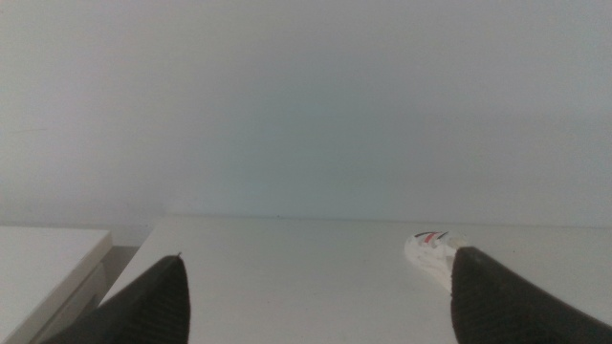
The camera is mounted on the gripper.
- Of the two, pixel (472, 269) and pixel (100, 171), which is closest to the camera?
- It looks like pixel (472, 269) is nearer.
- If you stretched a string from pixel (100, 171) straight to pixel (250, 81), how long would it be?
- Roughly 0.26 m in a straight line.
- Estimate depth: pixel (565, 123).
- 0.61 m.
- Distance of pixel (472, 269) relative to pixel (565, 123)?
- It's about 0.61 m.
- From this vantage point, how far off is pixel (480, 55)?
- About 0.58 m from the camera.
